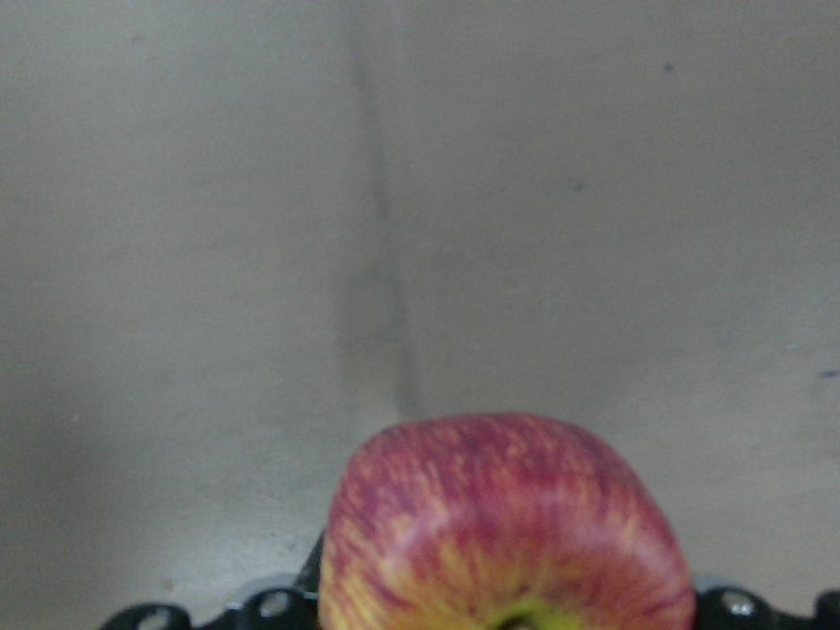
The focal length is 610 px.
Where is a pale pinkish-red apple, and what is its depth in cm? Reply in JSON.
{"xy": [505, 524], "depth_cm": 10.2}
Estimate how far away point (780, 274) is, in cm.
24.0
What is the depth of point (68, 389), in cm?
22.7
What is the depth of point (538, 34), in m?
0.23
